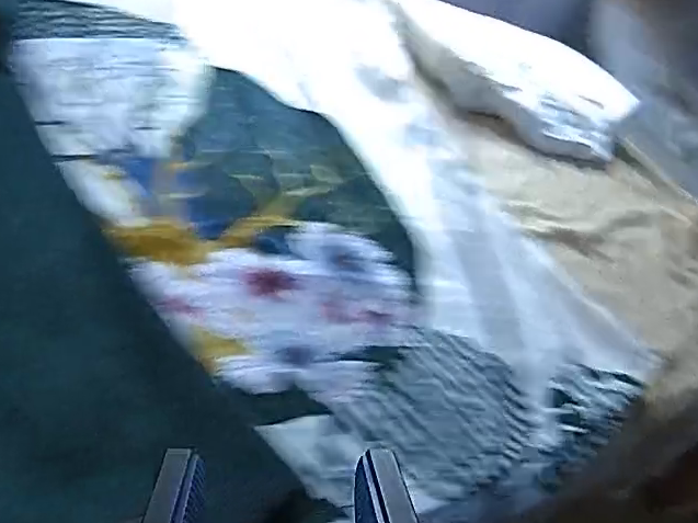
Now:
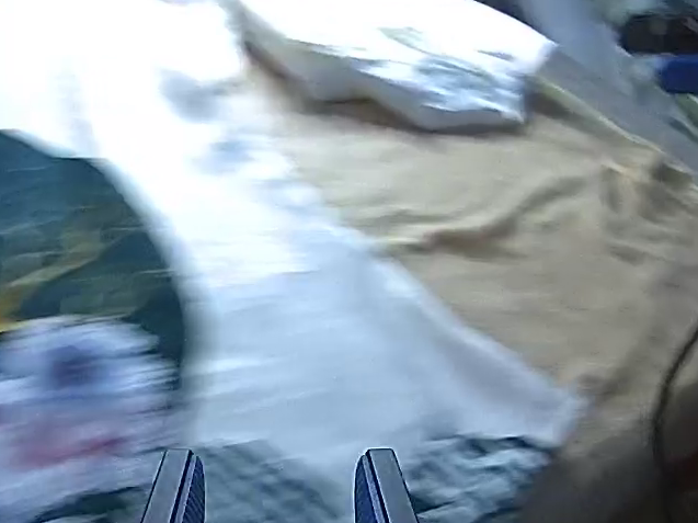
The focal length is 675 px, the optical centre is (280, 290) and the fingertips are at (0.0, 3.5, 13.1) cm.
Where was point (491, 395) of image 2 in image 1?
[603, 343]
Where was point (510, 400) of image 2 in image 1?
[616, 349]
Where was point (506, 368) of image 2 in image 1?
[613, 327]
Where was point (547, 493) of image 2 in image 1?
[636, 420]
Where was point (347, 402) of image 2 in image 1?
[518, 326]
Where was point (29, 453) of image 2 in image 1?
[327, 312]
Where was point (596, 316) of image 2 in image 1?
[660, 315]
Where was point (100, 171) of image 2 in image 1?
[328, 124]
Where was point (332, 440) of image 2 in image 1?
[513, 347]
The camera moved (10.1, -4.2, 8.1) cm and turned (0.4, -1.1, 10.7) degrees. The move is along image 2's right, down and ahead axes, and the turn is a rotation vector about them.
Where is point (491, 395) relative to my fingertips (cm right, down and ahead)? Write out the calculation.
Match in image 1: (603, 343)
Lens distortion: too large to triangulate
Depth by eye ≈ 25.1 cm
Right of the camera ≈ 8.2 cm
Down from the camera ≈ 4.1 cm
From the fingertips = (right, down, depth) - fingertips = (8.2, 4.1, 25.1) - (0.0, 3.5, 13.1) = (8.2, 0.6, 12.0) cm
If I closed now, would that point be between the fingertips? no
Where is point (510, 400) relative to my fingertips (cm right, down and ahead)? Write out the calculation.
Match in image 1: (616, 349)
Lens distortion: too large to triangulate
Depth by eye ≈ 25.1 cm
Right of the camera ≈ 9.0 cm
Down from the camera ≈ 4.3 cm
From the fingertips = (right, down, depth) - fingertips = (9.0, 4.3, 25.1) - (0.0, 3.5, 13.1) = (9.0, 0.8, 12.0) cm
If I closed now, would that point be between the fingertips? no
